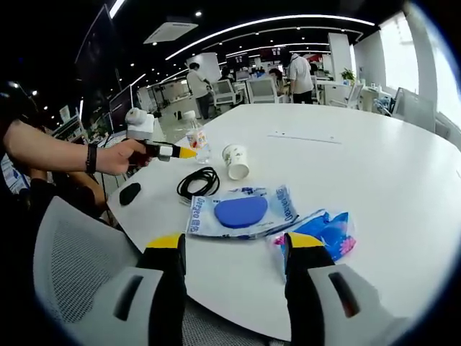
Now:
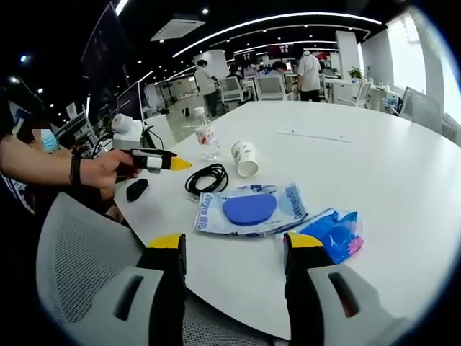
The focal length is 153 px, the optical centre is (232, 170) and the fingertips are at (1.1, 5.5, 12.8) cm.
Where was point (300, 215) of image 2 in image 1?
[291, 217]
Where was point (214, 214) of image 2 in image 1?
[205, 217]
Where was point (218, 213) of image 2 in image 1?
[210, 215]
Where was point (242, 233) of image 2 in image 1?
[233, 235]
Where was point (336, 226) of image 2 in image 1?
[327, 227]
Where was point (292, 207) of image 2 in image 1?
[282, 209]
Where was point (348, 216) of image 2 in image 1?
[340, 217]
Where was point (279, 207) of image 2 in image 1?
[270, 209]
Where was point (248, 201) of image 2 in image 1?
[239, 204]
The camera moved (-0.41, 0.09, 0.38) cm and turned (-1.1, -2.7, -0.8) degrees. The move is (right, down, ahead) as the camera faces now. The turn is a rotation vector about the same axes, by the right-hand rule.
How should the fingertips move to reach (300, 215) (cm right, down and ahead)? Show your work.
In image 1: (291, 217)
Lens distortion: small
Without the rotation = (291, 217) rotated by (1.1, 2.7, 0.8) degrees = (298, 216)
Parallax in x = 298 − 300 = -2 px, too small to triangulate
Depth by eye ≈ 23.9 cm
Right of the camera ≈ 11.7 cm
Down from the camera ≈ 7.9 cm
From the fingertips = (right, down, depth) − fingertips = (11.7, 7.9, 23.9) − (1.1, 5.5, 12.8) = (10.6, 2.4, 11.1) cm
If I closed now, would that point be between the fingertips? no
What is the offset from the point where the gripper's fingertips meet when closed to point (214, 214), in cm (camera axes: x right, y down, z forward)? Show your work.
In image 1: (205, 217)
Lens distortion: small
Without the rotation = (205, 217) rotated by (1.1, 2.7, 0.8) degrees = (212, 213)
Parallax in x = 212 − 214 = -2 px, too small to triangulate
Depth by eye ≈ 29.8 cm
Right of the camera ≈ -3.7 cm
Down from the camera ≈ 8.9 cm
From the fingertips = (right, down, depth) − fingertips = (-3.7, 8.9, 29.8) − (1.1, 5.5, 12.8) = (-4.8, 3.4, 17.0) cm
If I closed now, would that point be between the fingertips? no
